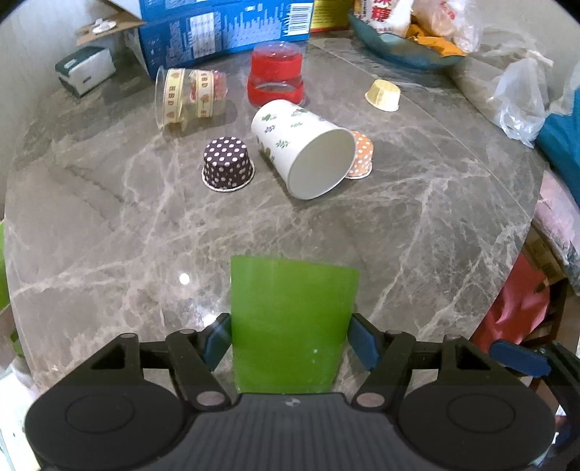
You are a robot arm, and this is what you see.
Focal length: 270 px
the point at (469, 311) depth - 21 cm
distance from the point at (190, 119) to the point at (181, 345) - 26 cm
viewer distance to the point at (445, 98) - 36 cm
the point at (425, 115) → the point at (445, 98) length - 11 cm
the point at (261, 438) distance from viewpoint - 5 cm
